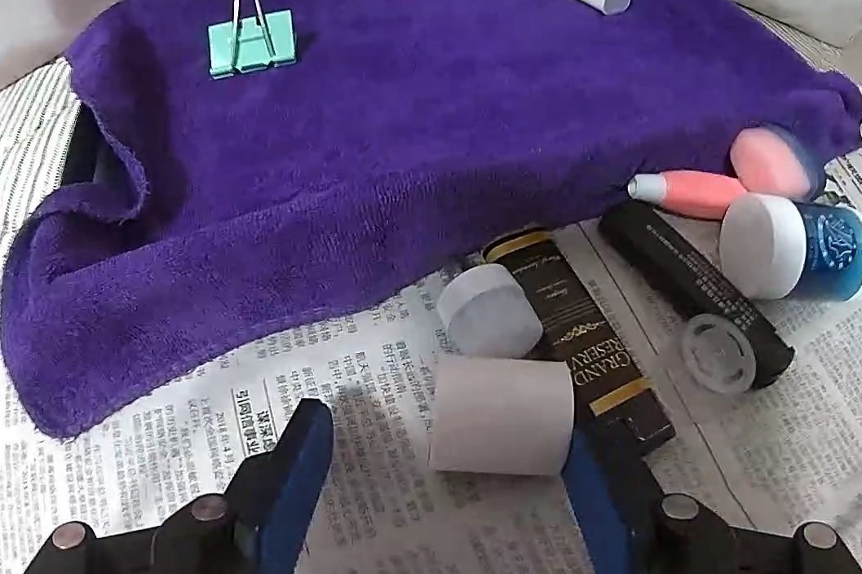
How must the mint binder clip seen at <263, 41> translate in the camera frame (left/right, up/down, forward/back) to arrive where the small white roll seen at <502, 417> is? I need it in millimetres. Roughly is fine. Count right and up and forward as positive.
[97, -141, -98]
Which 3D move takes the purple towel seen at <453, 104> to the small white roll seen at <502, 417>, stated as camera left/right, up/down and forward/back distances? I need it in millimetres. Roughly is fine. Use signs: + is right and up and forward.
[9, -101, -89]
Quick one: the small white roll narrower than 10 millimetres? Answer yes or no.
no
